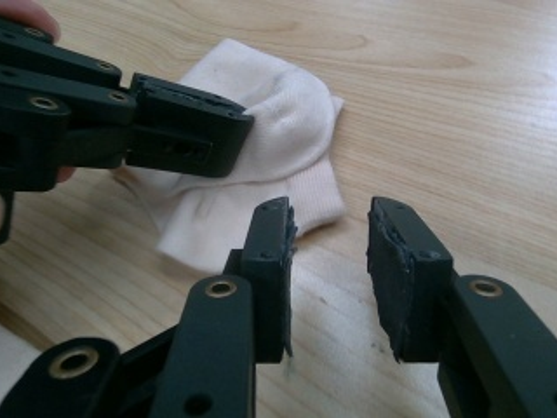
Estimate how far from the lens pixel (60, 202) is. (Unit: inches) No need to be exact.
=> 7 in
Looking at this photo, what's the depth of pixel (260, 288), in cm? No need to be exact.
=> 7 cm
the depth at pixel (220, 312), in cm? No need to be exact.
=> 6 cm
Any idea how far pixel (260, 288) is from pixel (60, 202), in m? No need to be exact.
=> 0.13 m
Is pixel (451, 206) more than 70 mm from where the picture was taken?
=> yes
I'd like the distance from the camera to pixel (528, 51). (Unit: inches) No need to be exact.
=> 6 in
